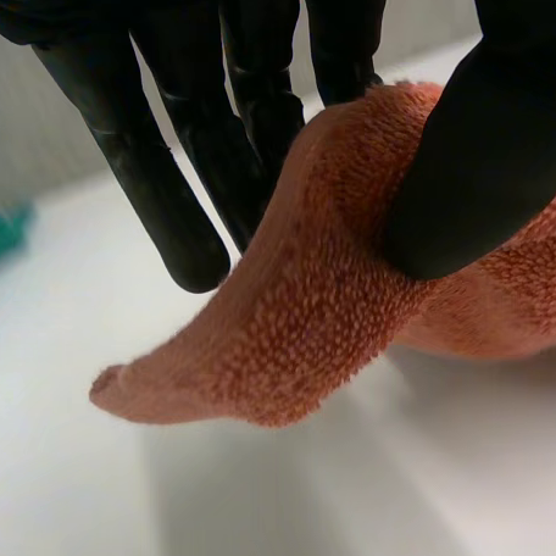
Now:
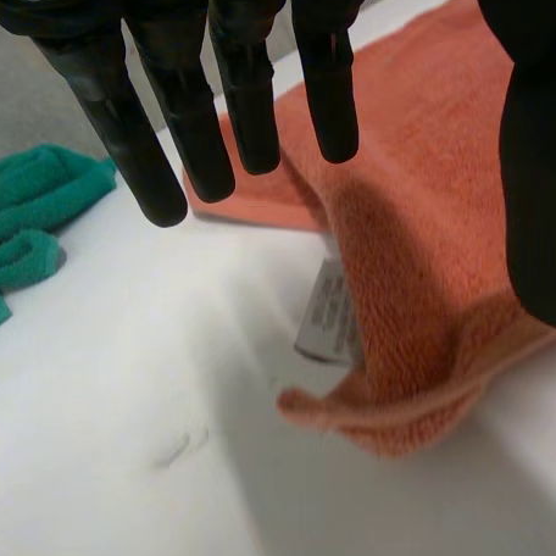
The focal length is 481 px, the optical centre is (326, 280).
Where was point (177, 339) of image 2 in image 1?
[57, 490]
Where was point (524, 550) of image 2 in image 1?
out of view
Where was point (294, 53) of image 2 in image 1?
hidden
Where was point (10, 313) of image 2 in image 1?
out of view
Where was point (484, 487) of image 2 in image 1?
out of view
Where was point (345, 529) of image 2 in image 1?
out of view
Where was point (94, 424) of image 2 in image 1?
out of view
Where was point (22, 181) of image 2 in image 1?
out of view
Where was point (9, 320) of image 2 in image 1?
out of view
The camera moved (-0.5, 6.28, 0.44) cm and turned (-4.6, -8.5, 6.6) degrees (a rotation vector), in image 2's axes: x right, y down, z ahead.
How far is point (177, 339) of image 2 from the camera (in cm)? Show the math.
Same point in image 1: (57, 490)
Lens distortion: small
Corrected for the turn = (57, 490) rotated by (4.6, 8.5, -6.6) degrees = (171, 457)
Shift in y = 457 - 339 = 118 px
Pixels from centre = 457 - 280 = 177 px
Depth = (focal length * move down - pixels from centre * move ahead) / shift = (481 * 6.28 - 177 * 0.44) / 118 = (3020.68 - 77.88) / 118 = 2942.8 / 118 = 24.9 cm
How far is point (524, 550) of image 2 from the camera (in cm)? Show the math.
Same point in image 1: out of view, so can't triangulate
Depth ≈ 12.0 cm
